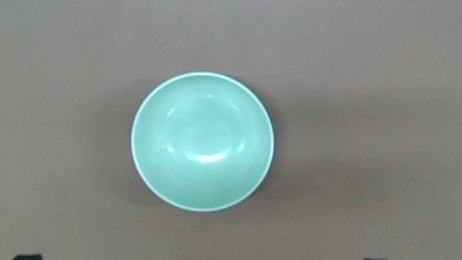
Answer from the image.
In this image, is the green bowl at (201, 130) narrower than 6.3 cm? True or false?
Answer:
False
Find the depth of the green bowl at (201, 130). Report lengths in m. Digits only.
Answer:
0.560
